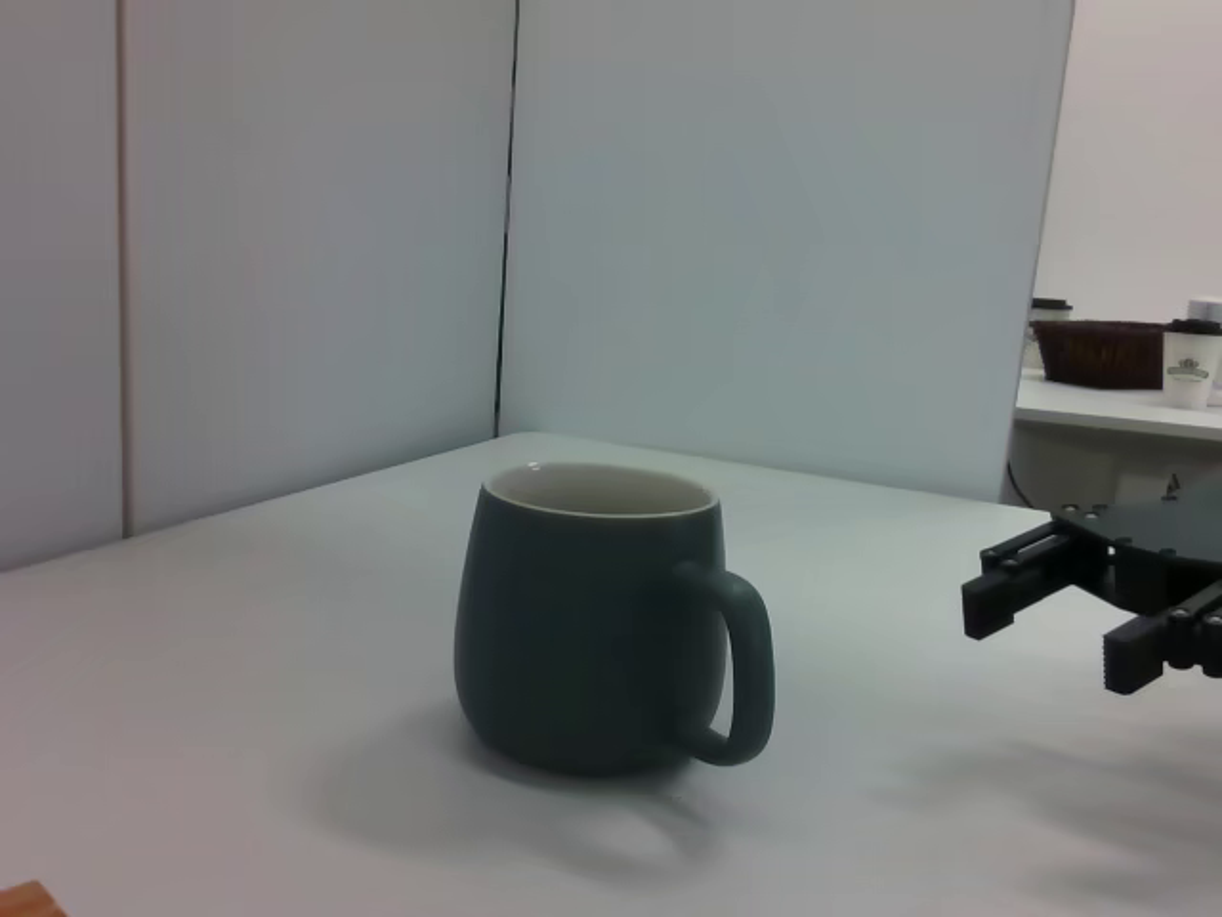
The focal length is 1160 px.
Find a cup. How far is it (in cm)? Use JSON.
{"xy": [600, 602], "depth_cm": 32.4}
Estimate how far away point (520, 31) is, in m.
0.832
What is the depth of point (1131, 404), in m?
1.545
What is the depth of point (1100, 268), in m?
1.964
